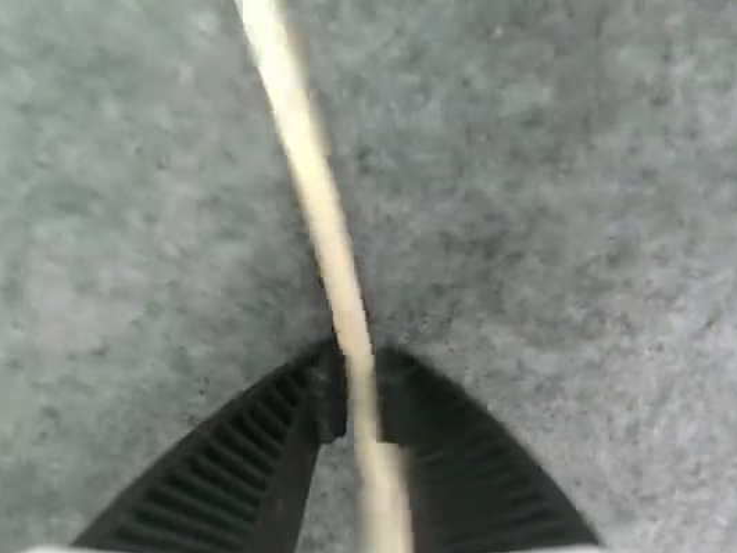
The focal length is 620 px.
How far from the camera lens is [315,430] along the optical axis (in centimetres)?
11.4

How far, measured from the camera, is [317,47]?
104 mm

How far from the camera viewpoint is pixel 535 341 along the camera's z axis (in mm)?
124

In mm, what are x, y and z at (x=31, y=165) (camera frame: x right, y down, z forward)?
(-54, -18, 103)

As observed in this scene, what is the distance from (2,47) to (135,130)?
0.073ft

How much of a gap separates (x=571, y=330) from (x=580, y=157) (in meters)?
0.04

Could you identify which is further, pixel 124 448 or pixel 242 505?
pixel 124 448

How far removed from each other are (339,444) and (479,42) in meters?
0.08

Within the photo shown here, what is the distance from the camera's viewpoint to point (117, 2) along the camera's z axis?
9.8cm

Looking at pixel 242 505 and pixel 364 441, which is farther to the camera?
pixel 364 441

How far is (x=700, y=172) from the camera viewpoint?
0.395 ft

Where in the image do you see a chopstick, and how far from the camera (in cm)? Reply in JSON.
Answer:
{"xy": [292, 128], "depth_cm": 10.7}

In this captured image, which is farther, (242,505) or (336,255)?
(336,255)

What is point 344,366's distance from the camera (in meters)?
0.12

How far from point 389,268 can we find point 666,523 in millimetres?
90

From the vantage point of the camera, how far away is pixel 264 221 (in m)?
0.11

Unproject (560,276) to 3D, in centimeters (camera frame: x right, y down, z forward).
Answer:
(3.8, 0.0, 12.2)

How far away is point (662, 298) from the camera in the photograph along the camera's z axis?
0.415 feet
